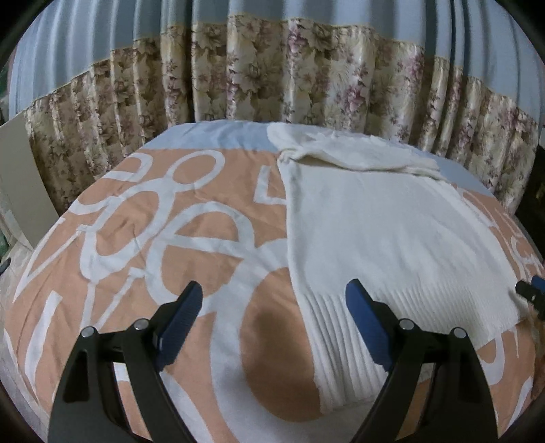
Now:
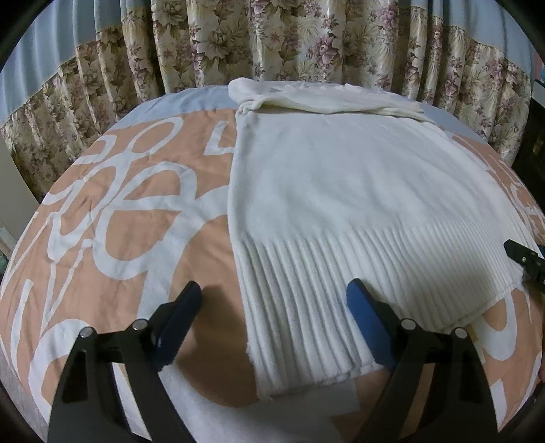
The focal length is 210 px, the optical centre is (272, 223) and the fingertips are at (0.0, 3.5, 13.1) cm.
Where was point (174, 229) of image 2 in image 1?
[239, 275]
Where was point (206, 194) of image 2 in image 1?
[265, 245]
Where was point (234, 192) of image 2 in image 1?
[292, 247]
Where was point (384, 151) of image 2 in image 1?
[408, 214]
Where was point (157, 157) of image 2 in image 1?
[205, 194]
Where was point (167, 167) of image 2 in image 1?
[219, 208]
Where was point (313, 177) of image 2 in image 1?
[354, 239]
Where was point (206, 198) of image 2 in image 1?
[265, 249]
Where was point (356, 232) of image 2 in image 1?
[388, 290]
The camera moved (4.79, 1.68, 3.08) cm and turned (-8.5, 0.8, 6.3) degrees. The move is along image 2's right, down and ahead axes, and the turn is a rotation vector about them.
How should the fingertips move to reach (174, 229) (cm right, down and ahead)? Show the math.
Match in image 1: (239, 275)
Lens distortion: too large to triangulate
Estimated depth ≈ 15.0 cm
Right of the camera ≈ -7.6 cm
Down from the camera ≈ 0.4 cm
From the fingertips = (right, down, depth) - fingertips = (-7.6, 0.4, 15.0) - (0.0, 3.5, 13.1) = (-7.6, -3.1, 1.9) cm
Between the fingers? no
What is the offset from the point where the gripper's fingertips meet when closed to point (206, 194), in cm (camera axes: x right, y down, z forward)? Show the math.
Match in image 1: (265, 245)
Lens distortion: small
With the camera's turn undone = (265, 245) rotated by (8.5, -0.8, -6.3) degrees = (263, 215)
Parallax in x = 263 - 206 = 57 px
Pixels from centre = 263 - 272 = -9 px
Depth = (focal length * move right - pixels from centre * move ahead) / parallax = (210 * 4.79 - (-9) * 3.08) / 57 = (1005.9 - (-27.72)) / 57 = 1033.62 / 57 = 18.1 cm
Right of the camera ≈ -5.9 cm
Down from the camera ≈ -2.6 cm
From the fingertips = (right, down, depth) - fingertips = (-5.9, -2.6, 18.1) - (0.0, 3.5, 13.1) = (-5.9, -6.1, 5.0) cm
Between the fingers? no
